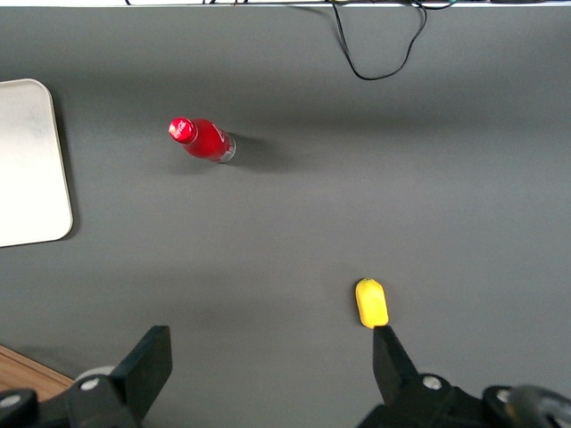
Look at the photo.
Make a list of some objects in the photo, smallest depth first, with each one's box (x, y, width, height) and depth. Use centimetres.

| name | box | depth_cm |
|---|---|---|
| red bottle | [169, 118, 67, 45] | 43.3 |
| yellow object | [355, 278, 34, 51] | 58.0 |

